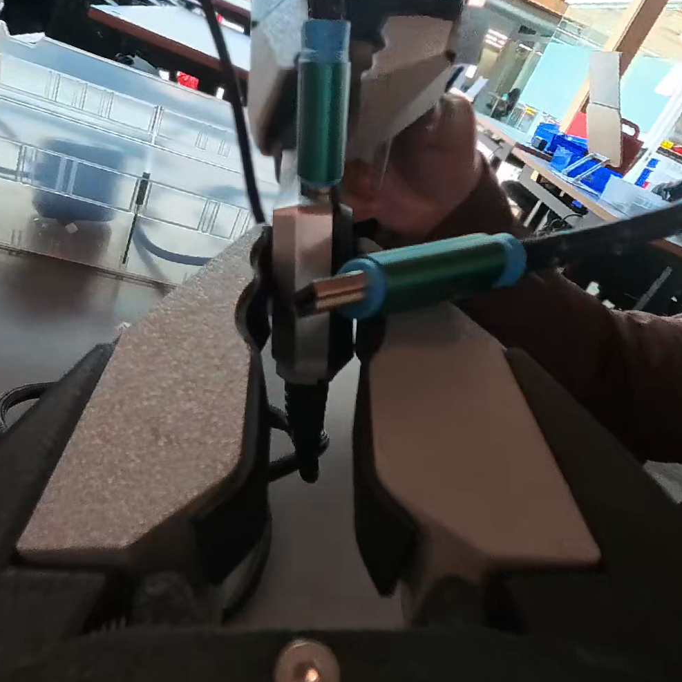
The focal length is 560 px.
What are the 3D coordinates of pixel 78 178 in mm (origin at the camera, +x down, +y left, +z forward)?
(-106, 168, 336)

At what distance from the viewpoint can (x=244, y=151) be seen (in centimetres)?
36.1

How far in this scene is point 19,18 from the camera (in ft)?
5.936

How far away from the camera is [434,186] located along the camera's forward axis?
25.8cm

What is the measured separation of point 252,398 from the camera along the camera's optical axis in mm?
85

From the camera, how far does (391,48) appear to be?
0.575ft

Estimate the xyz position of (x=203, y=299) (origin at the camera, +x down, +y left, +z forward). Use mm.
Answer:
(-9, 27, 104)

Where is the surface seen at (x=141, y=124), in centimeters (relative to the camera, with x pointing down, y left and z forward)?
(-21.0, 19.2, 50.3)

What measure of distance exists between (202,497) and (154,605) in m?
0.014

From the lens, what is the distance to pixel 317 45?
0.342 ft

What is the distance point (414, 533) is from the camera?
0.071 meters

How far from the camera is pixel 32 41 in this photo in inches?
17.48

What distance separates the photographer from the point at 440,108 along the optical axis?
23.4 cm

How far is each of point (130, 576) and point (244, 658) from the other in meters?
0.018
